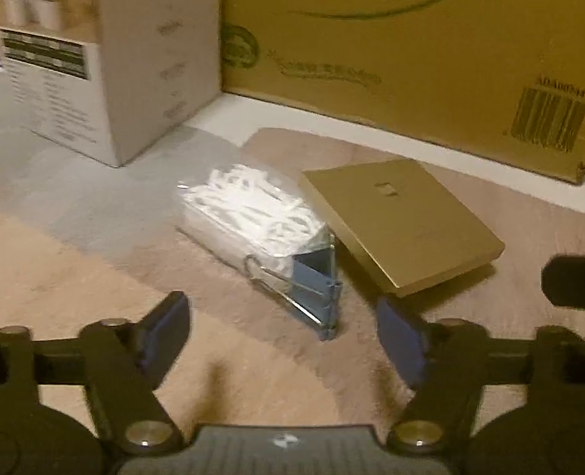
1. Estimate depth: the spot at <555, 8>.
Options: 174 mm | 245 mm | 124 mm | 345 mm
245 mm
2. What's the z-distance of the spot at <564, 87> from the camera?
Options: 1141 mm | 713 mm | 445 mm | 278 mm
278 mm
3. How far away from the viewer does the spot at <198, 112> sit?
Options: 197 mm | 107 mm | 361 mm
361 mm
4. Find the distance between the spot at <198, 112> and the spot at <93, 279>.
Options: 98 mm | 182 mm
182 mm
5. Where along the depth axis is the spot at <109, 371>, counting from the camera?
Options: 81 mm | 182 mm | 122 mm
81 mm
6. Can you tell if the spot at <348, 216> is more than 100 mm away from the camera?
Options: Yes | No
Yes
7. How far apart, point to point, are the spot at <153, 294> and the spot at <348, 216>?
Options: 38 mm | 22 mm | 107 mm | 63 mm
107 mm
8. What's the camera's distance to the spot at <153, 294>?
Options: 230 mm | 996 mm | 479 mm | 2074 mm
230 mm
